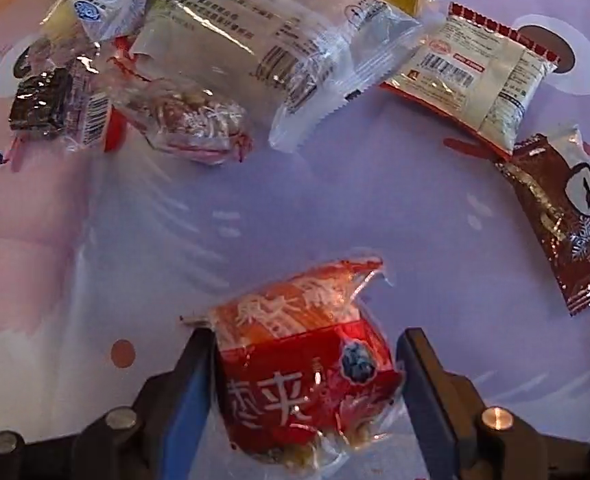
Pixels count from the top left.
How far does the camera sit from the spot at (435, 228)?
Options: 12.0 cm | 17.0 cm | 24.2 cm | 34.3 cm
17.0 cm

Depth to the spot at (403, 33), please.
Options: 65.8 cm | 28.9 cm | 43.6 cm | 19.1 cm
19.1 cm

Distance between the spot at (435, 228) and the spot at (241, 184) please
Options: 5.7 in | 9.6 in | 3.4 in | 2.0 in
3.4 in

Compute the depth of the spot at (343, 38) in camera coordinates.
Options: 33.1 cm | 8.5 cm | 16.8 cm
16.8 cm

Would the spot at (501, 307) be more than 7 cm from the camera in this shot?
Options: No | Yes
Yes

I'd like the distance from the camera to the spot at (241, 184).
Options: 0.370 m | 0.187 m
0.187 m

